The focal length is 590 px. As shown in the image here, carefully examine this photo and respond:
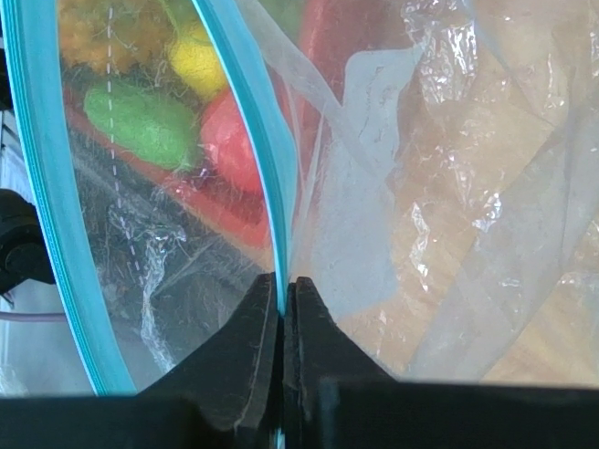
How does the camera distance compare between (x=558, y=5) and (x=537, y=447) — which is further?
(x=558, y=5)

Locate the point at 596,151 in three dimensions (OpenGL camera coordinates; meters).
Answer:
(0.143, 0.035, -0.286)

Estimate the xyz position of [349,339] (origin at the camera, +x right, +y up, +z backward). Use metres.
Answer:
(0.008, -0.019, -0.099)

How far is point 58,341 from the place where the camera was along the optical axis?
2.510 ft

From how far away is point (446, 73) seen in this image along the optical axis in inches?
12.98

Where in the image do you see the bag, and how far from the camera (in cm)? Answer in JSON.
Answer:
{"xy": [528, 97], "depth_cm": 30.7}

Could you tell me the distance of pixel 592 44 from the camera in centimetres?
28.3

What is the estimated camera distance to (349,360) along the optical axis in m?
0.09

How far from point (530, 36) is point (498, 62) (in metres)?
0.02

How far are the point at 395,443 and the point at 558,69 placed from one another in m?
0.30

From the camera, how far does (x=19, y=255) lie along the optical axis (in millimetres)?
505

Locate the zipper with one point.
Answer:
(236, 44)

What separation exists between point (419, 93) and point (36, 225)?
0.36 meters

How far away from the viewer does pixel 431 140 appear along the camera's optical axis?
339mm

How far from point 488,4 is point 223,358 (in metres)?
0.28

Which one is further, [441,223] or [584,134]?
[441,223]

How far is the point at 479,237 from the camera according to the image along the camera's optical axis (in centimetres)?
33.4

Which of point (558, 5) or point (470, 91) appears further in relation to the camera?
point (470, 91)

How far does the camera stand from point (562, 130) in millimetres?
297
